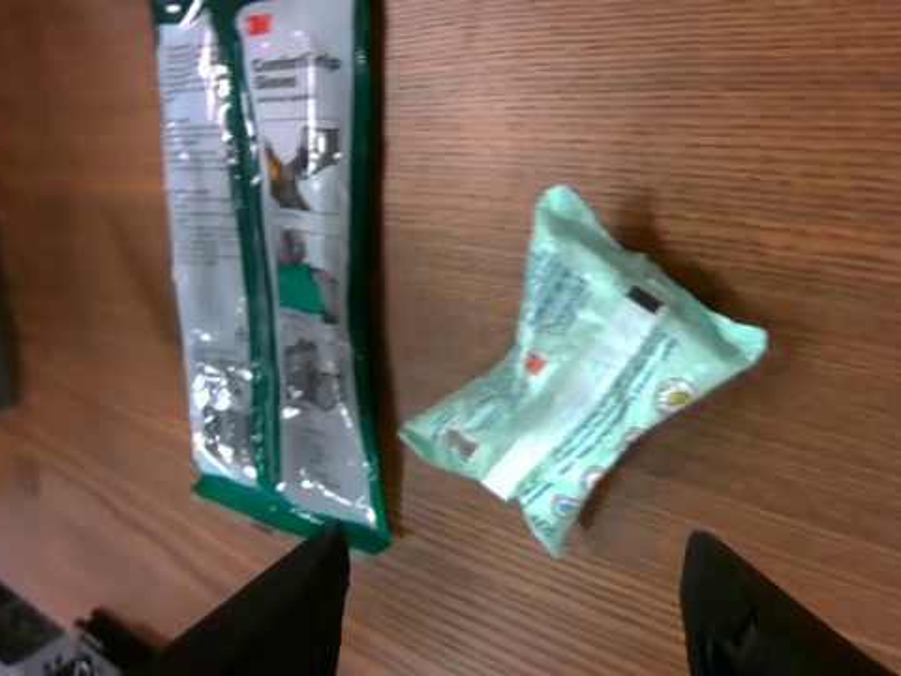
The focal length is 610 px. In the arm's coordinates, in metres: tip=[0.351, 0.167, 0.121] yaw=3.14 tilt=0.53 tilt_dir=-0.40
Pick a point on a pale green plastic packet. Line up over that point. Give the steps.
Pale green plastic packet: pixel (626, 350)
Where the gripper would land: (671, 390)
Error right in the image ≈ -0.013 m
Error up in the image ≈ 0.011 m
Image right, in the arm's axes = (cos(yaw), sin(yaw)) = (cos(3.14), sin(3.14)) = (-1.000, 0.002)
Image up, in the arm's axes = (-sin(yaw), cos(yaw)) = (-0.002, -1.000)
Move = error right × image right + error up × image up = -0.013 × (-1.000, 0.002) + 0.011 × (-0.002, -1.000) = (0.013, -0.011) m
Target = tip + move = (0.351, 0.167) + (0.013, -0.011) = (0.364, 0.156) m
Length of the move = √(0.013² + (-0.011)²) = 0.017 m
Lined up before moving (within 0.02 m)? 0.017 < 0.02, so yes
